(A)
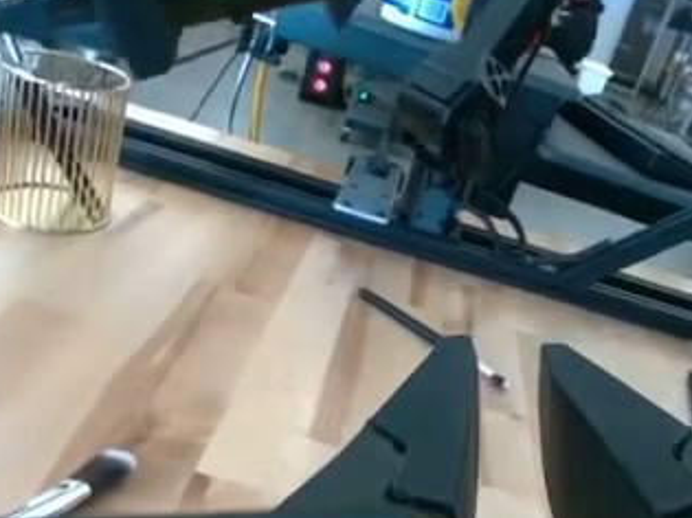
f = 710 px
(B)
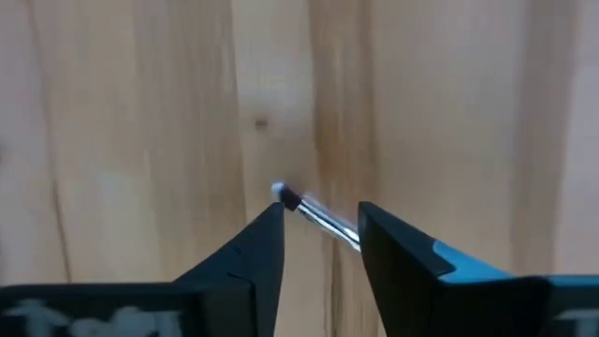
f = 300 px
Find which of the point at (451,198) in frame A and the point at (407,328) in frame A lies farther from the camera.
The point at (451,198) in frame A.
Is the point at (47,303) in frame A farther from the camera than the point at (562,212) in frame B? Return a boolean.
True
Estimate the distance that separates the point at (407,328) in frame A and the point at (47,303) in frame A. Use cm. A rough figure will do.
Approximately 23 cm.
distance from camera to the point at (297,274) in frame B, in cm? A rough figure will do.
Approximately 11 cm.
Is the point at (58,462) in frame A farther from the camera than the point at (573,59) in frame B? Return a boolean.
True
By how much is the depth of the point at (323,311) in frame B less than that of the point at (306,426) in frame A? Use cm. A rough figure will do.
27 cm.
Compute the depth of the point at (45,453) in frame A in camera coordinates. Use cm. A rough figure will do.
Approximately 33 cm.
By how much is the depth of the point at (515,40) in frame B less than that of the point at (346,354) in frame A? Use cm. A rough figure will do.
36 cm.
